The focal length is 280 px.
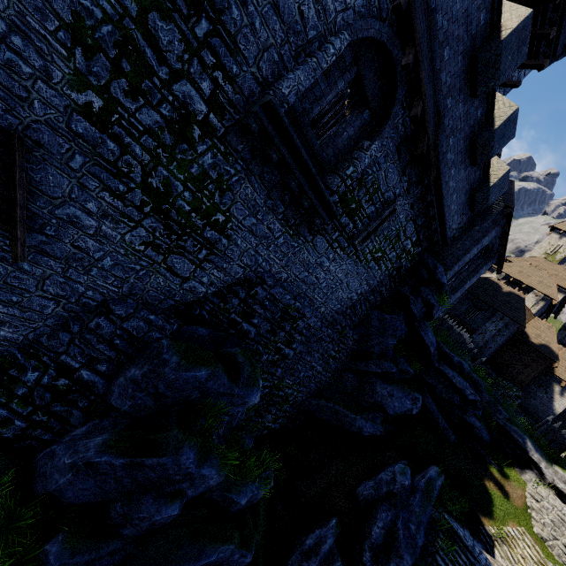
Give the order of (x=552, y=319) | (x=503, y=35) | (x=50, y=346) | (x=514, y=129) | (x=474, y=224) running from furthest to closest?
(x=552, y=319), (x=474, y=224), (x=514, y=129), (x=503, y=35), (x=50, y=346)

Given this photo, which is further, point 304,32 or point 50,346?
point 50,346

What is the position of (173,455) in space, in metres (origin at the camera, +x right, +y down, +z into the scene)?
(-2.66, 4.21, 6.89)

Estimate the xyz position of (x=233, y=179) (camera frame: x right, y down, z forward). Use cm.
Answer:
(-128, -269, 740)

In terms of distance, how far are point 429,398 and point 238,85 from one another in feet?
62.0

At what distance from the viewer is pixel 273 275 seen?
10.1 meters

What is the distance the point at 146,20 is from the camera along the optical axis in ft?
16.2

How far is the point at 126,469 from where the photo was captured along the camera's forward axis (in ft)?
21.7

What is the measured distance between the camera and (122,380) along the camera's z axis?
717 centimetres

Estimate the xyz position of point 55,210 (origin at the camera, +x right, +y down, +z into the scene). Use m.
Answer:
(-4.71, -1.49, 5.86)

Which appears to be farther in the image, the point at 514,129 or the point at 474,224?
the point at 474,224

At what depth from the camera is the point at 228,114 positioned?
645 centimetres

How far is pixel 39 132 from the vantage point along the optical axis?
507 centimetres

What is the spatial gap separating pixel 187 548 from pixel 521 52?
57.3 ft

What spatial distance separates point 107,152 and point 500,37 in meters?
11.0

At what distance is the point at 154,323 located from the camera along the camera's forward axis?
809 cm

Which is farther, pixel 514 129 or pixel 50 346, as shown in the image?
pixel 514 129

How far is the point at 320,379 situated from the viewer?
15.5m

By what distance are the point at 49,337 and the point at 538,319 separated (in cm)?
3583

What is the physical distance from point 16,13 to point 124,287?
535 centimetres

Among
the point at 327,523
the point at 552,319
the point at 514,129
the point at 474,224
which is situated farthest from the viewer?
the point at 552,319

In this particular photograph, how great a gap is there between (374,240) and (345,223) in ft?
7.42

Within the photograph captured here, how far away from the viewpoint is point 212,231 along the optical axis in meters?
7.95
